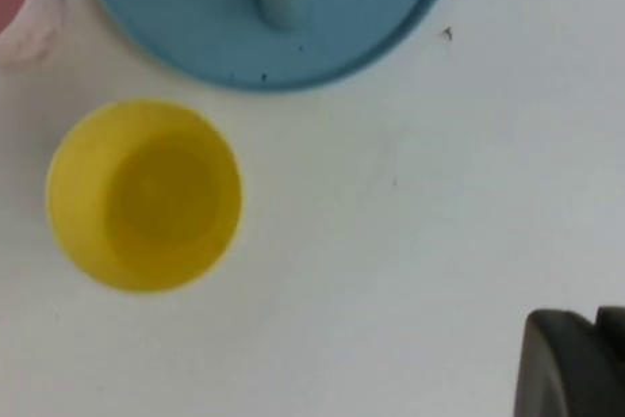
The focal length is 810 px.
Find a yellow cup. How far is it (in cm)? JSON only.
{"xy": [144, 192], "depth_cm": 40.7}
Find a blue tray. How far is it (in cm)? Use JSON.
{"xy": [180, 0], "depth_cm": 41.8}
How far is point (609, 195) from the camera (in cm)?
40.9
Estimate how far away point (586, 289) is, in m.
0.406
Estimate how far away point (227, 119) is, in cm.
41.4
